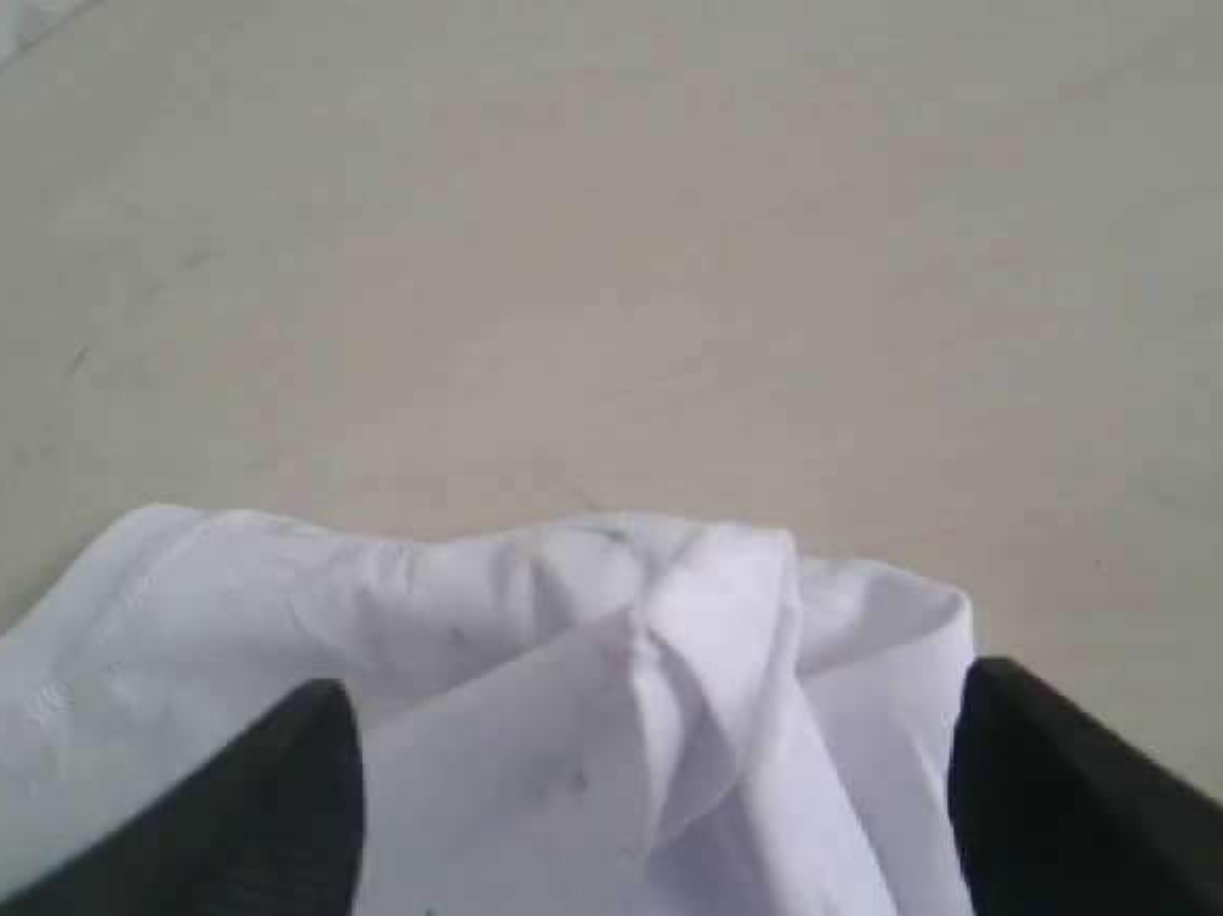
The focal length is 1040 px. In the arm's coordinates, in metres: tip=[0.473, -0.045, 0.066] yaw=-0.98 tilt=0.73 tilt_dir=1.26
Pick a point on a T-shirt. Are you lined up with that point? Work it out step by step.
T-shirt: at (672, 639)
Spot straight below the gripper: (802, 738)
Error right in the picture ~ -0.017 m
Error up in the picture ~ 0.014 m
Picture right, in the arm's axes = (cos(yaw), sin(yaw)) = (cos(-0.98), sin(-0.98)) = (0.557, -0.830)
Picture up, in the arm's axes = (-sin(yaw), cos(yaw)) = (0.830, 0.557)
Move = error right * picture right + error up * picture up = -0.017 * (0.557, -0.830) + 0.014 * (0.830, 0.557) = (0.002, 0.022) m
Goal = tip + move = (0.473, -0.045) + (0.002, 0.022) = (0.475, -0.023) m
Length of the move = sqrt(0.002**2 + 0.022**2) = 0.022 m
Lined up (within 0.02 m)? 0.022 >= 0.02, so no
